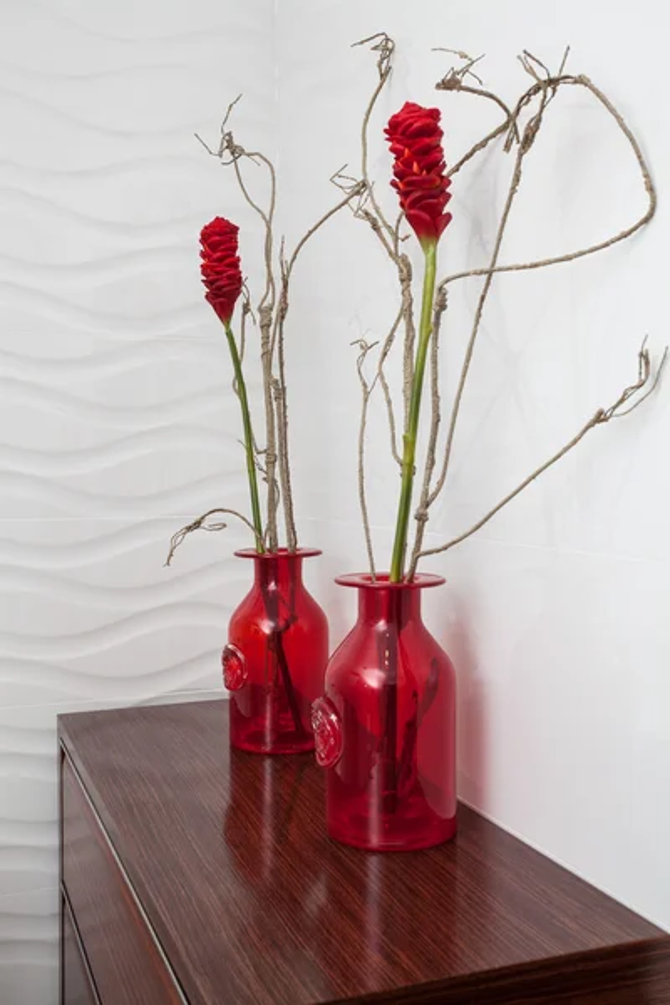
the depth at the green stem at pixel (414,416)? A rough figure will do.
Maybe 1.5 meters.
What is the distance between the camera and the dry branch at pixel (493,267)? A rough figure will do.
It's 1.6 meters away.
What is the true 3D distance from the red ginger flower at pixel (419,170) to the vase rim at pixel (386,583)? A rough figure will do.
Roughly 0.4 meters.
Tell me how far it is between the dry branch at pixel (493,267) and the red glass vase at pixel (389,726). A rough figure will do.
Roughly 0.5 meters.
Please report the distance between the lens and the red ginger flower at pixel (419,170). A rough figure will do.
I'd say 1.5 meters.
